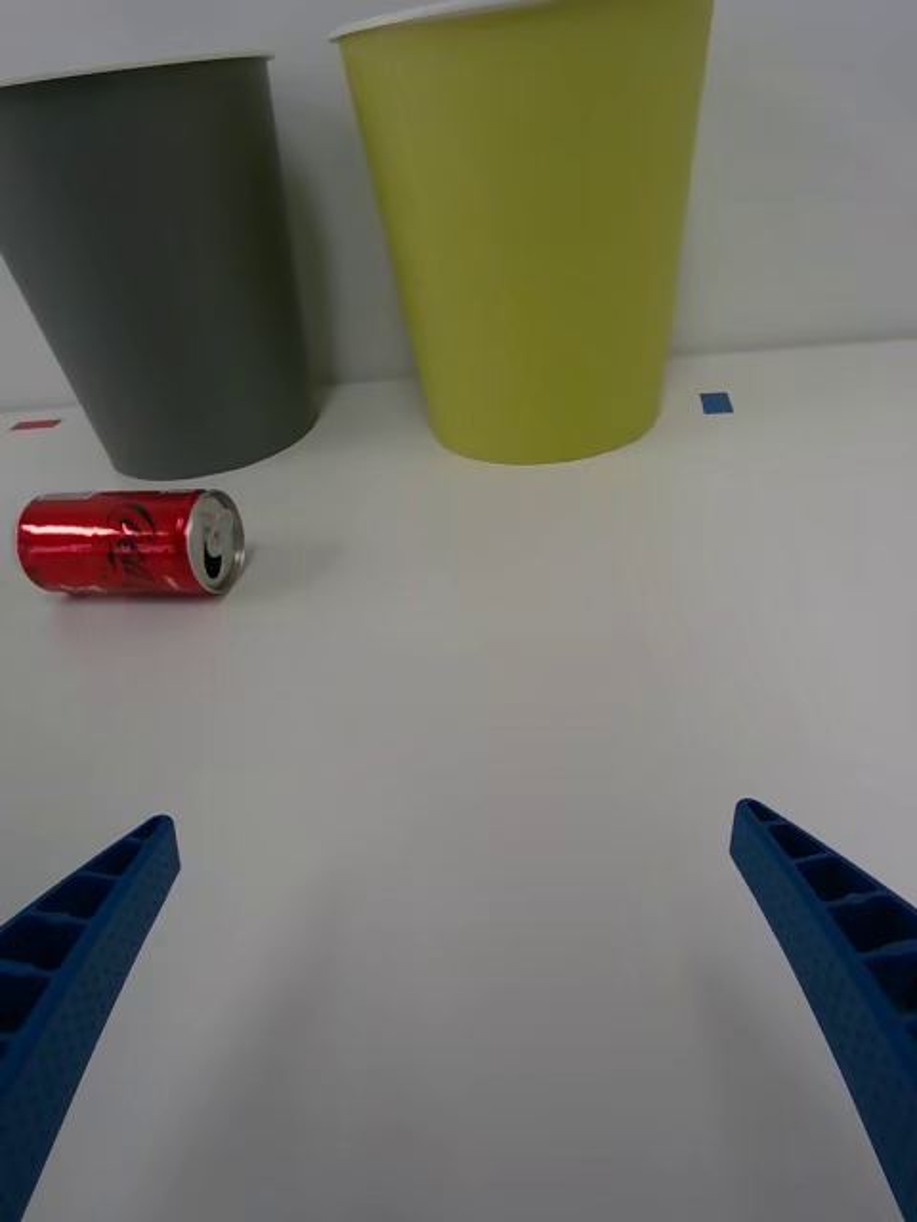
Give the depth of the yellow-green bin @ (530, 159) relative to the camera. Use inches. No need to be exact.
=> about 14 inches
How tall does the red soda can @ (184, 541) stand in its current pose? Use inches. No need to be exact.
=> about 2 inches
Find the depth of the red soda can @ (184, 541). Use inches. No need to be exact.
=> about 14 inches
